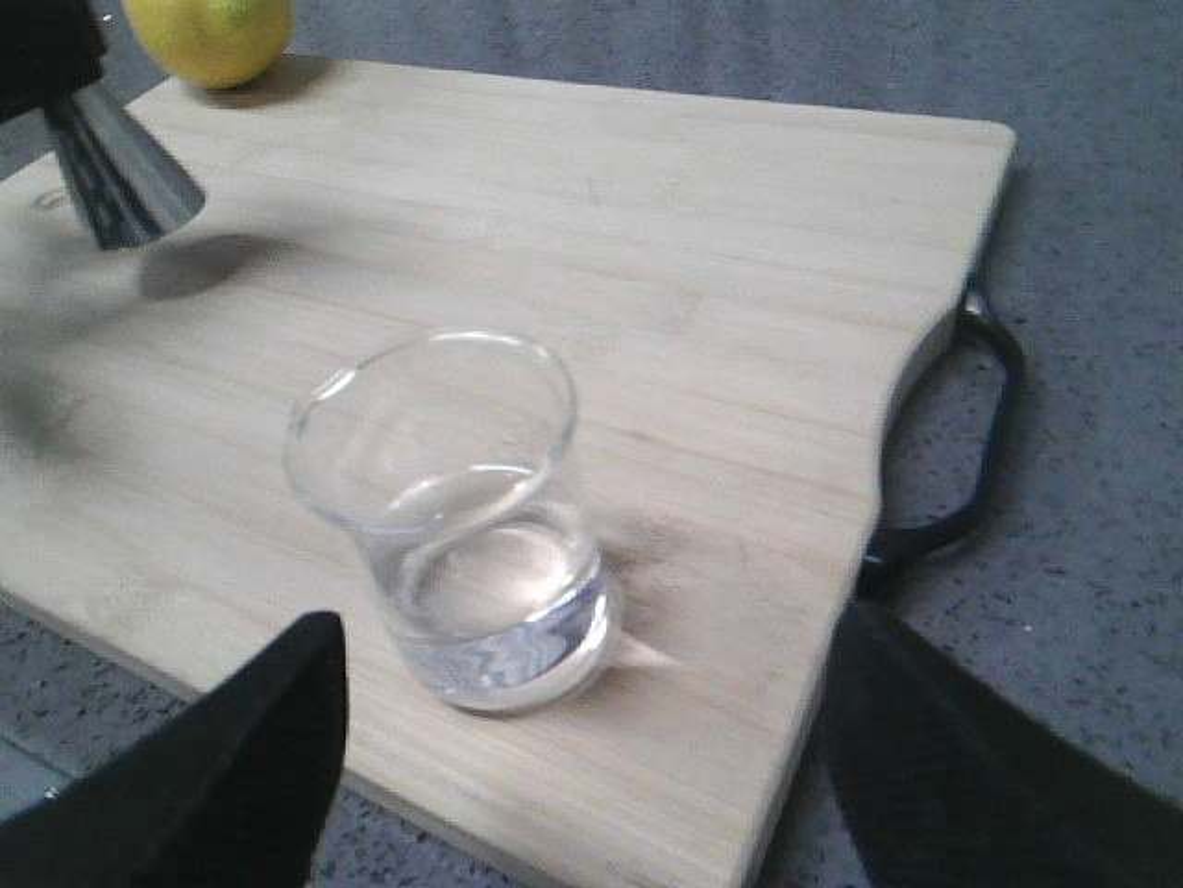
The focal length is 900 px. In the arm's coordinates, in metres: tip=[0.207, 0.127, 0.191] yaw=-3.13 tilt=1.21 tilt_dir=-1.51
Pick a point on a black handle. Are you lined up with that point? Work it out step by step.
Black handle: pixel (897, 546)
Where the gripper would land if lowered vertically: (656, 856)
Gap right in the image ≈ 0.058 m
Gap up in the image ≈ 0.062 m
Image right, in the arm's axes = (cos(yaw), sin(yaw)) = (cos(-3.13), sin(-3.13)) = (-1.000, -0.012)
Image up, in the arm's axes = (-sin(yaw), cos(yaw)) = (0.012, -1.000)
Move = gap right × image right + gap up × image up = 0.058 × (-1.000, -0.012) + 0.062 × (0.012, -1.000) = (-0.057, -0.063) m
New position = tip + move = (0.207, 0.127) + (-0.057, -0.063) = (0.150, 0.064) m
Distance to move = √((-0.057)² + (-0.063)²) = 0.085 m
Lined up (within 0.02 m)? 0.085 ≥ 0.02, so no
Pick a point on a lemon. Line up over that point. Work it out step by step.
Lemon: pixel (215, 45)
Where the gripper would land if lowered vertically: (656, 856)
Gap right in the image ≈ -0.150 m
Gap up in the image ≈ 0.320 m
Image right, in the arm's axes = (cos(yaw), sin(yaw)) = (cos(-3.13), sin(-3.13)) = (-1.000, -0.012)
Image up, in the arm's axes = (-sin(yaw), cos(yaw)) = (0.012, -1.000)
Move = gap right × image right + gap up × image up = -0.150 × (-1.000, -0.012) + 0.320 × (0.012, -1.000) = (0.154, -0.318) m
New position = tip + move = (0.207, 0.127) + (0.154, -0.318) = (0.361, -0.191) m
Distance to move = √(0.154² + (-0.318)²) = 0.353 m
Lined up before the move (within 0.02 m)? 0.353 ≥ 0.02, so no
